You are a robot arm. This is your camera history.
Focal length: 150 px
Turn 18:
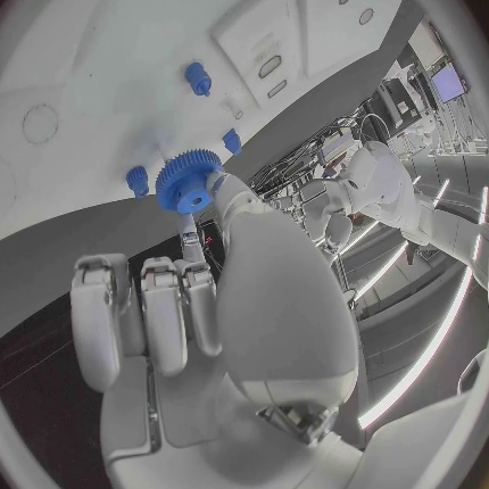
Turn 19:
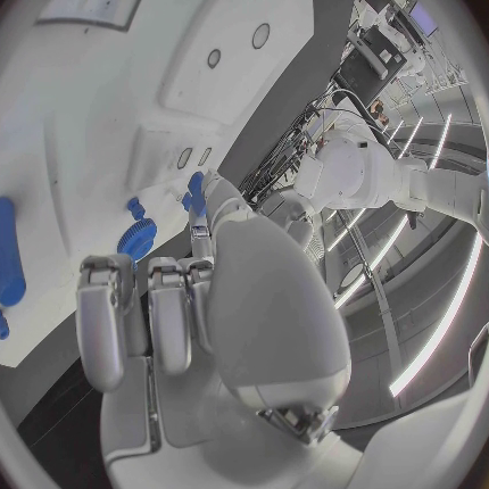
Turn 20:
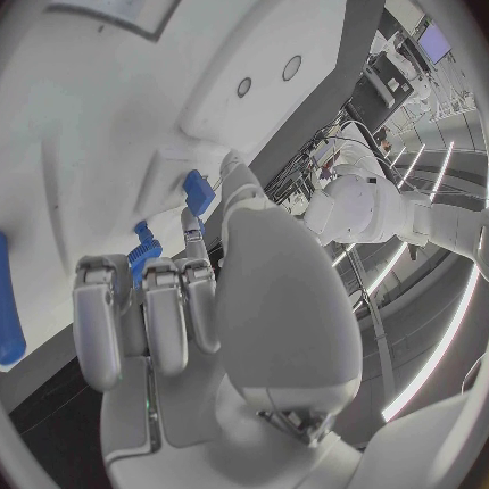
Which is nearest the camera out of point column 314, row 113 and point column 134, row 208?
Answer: Point column 134, row 208
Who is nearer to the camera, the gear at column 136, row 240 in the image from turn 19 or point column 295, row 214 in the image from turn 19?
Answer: The gear at column 136, row 240 in the image from turn 19
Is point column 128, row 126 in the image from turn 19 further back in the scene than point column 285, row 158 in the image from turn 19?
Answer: No
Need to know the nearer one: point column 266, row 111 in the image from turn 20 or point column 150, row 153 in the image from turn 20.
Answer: Point column 150, row 153 in the image from turn 20
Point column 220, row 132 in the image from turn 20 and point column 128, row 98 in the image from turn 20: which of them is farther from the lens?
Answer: Point column 220, row 132 in the image from turn 20
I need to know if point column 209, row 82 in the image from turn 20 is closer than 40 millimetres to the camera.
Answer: No
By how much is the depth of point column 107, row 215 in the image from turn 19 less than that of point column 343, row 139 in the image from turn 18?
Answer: 522 millimetres
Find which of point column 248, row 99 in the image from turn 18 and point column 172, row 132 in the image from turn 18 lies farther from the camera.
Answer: Point column 248, row 99 in the image from turn 18
